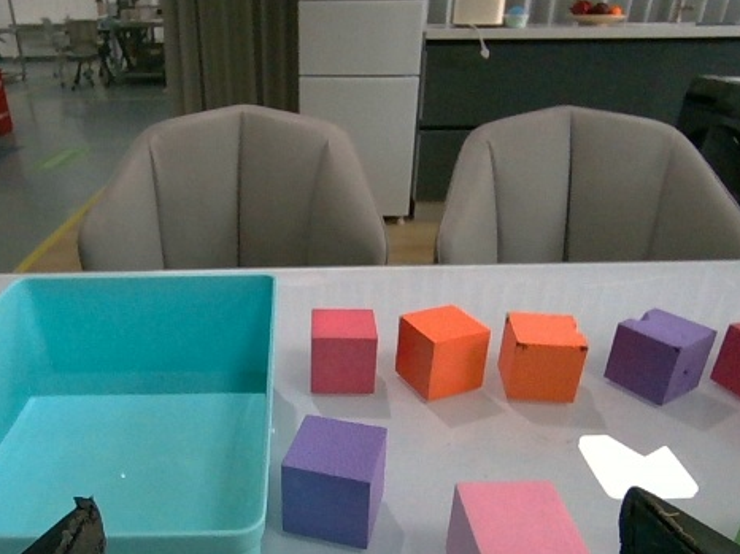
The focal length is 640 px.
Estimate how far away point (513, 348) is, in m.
0.560
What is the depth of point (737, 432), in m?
0.532
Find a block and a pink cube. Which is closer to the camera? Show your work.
Block: pixel (335, 462), depth ≈ 40.4 cm
Pink cube: pixel (345, 337), depth ≈ 55.6 cm
Depths: 40.4 < 55.6
Closer: block
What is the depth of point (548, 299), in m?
0.780
